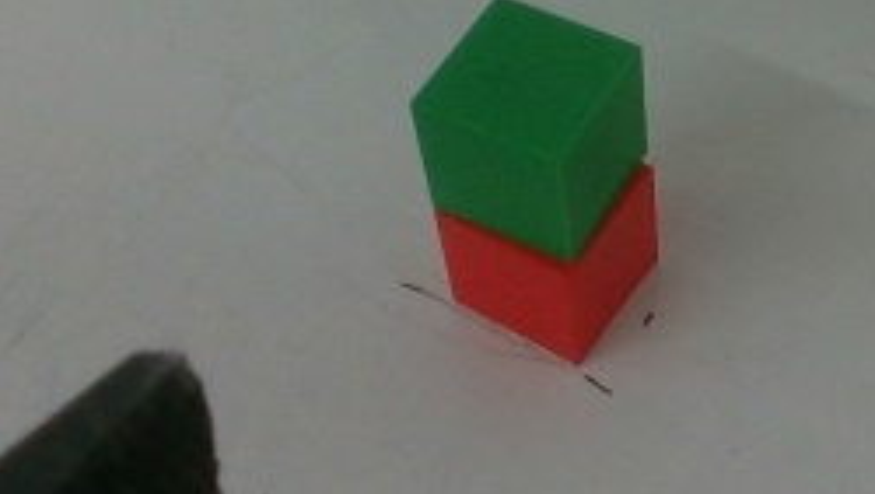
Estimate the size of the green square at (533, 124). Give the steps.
Real size ≈ 6.9 cm
Opposite edges: (429, 81), (636, 168)
Apparent size = sqrt((636 - 429)^2 + (168 - 81)^2) = 225 px
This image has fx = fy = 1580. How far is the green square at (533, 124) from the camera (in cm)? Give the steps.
Depth = focal length * real size / apparent size = 1580 * 6.9 / 225 = 48.5 cm
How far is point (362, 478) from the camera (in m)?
0.486
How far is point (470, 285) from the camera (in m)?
0.515
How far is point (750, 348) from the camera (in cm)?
51.2
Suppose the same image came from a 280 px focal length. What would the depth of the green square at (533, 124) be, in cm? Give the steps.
Depth = focal length * real size / apparent size = 280 * 6.9 / 225 = 8.6 cm
